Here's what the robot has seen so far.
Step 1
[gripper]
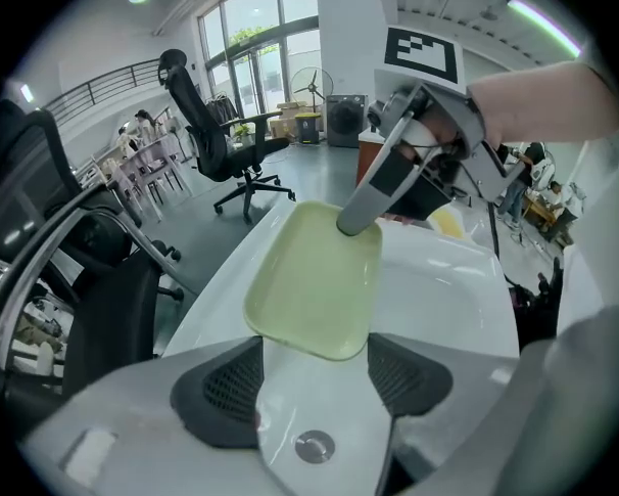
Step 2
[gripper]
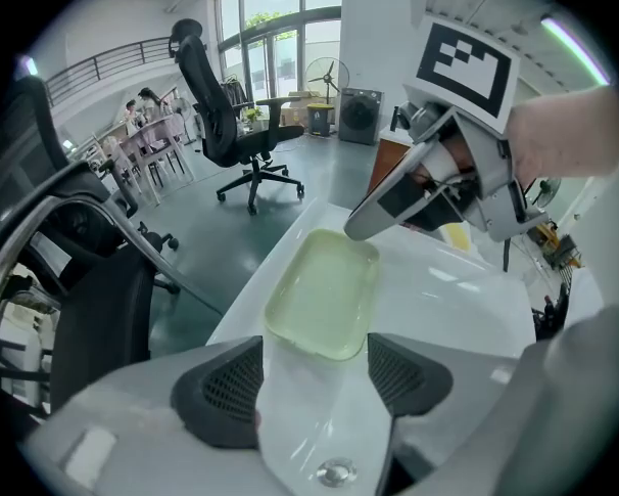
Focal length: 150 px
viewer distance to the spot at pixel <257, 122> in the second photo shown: 76.5 centimetres
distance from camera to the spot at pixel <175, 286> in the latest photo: 58.6 centimetres
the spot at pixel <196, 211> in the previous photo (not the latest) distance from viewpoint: 124.8 centimetres
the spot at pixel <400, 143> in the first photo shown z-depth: 9.3 centimetres
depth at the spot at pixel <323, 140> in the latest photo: 217.3 centimetres
